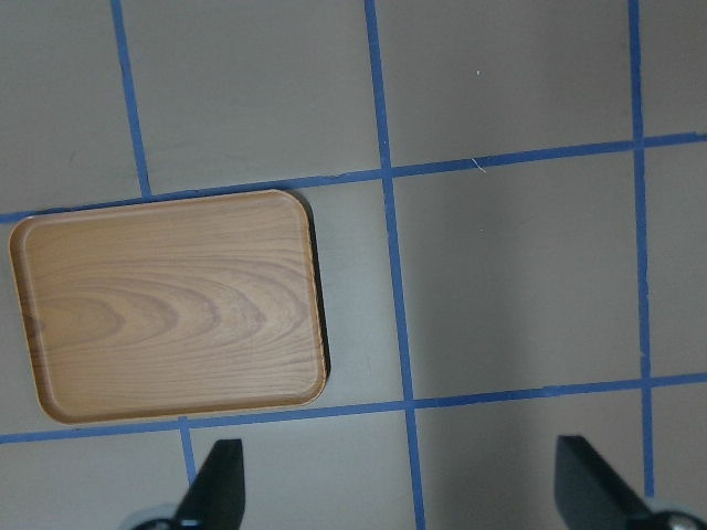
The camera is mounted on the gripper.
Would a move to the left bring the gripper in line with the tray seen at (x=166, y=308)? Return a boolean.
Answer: true
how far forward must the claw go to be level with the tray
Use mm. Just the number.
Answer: 369
